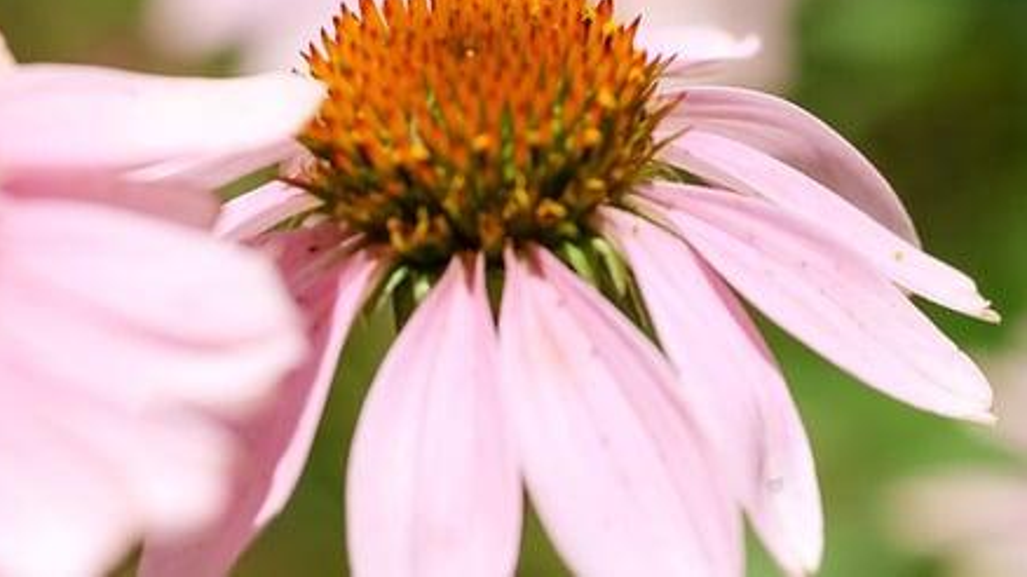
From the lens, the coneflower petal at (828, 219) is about 0.24 m away.
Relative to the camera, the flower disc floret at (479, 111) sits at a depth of 0.25 m.
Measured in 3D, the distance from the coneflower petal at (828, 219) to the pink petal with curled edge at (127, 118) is 0.05 m.
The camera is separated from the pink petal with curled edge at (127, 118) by 0.21 m.
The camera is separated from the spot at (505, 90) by 0.25 m.
